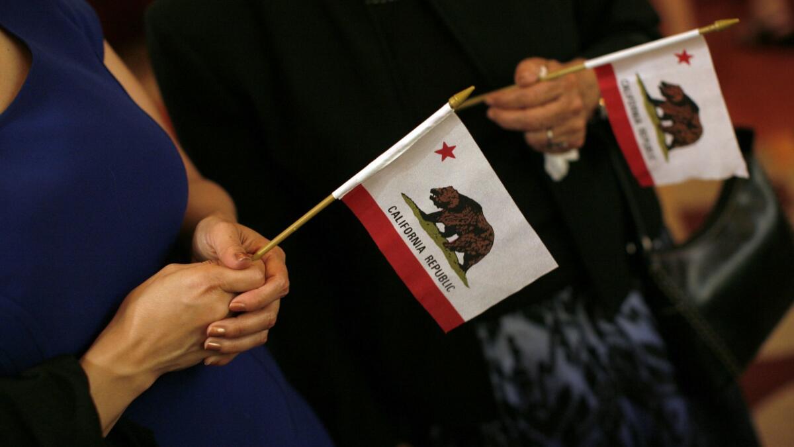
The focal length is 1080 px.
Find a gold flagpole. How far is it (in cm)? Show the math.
Location: (580, 66)
Endpoints: (456, 109), (738, 20)
Span in pixels = sqrt((738 - 456)^2 + (109 - 20)^2) = 296 px
Real span ≈ 22.6 cm
Depth = focal length * real span / span in pixels = 1080 * 22.6 / 296 = 82.5 cm
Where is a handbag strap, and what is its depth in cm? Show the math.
Location: (666, 280)
Endpoints: (609, 151), (733, 375)
Span in pixels = sqrt((733 - 609)^2 + (375 - 151)^2) = 256 px
Real span ≈ 24.1 cm
Depth = focal length * real span / span in pixels = 1080 * 24.1 / 256 = 101.7 cm
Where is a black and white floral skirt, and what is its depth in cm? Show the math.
Location: (583, 378)
Endpoints: (484, 354), (691, 406)
Span in pixels = sqrt((691 - 484)^2 + (406 - 354)^2) = 213 px
Real span ≈ 19.8 cm
Depth = focal length * real span / span in pixels = 1080 * 19.8 / 213 = 100.4 cm
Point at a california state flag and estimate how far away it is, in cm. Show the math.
Location: (446, 222)
Endpoints: (392, 147), (503, 298)
Span in pixels = sqrt((503 - 392)^2 + (298 - 147)^2) = 187 px
Real span ≈ 13.2 cm
Depth = focal length * real span / span in pixels = 1080 * 13.2 / 187 = 76.2 cm
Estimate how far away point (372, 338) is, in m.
0.989
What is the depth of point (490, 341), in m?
0.987
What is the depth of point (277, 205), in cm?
95.6
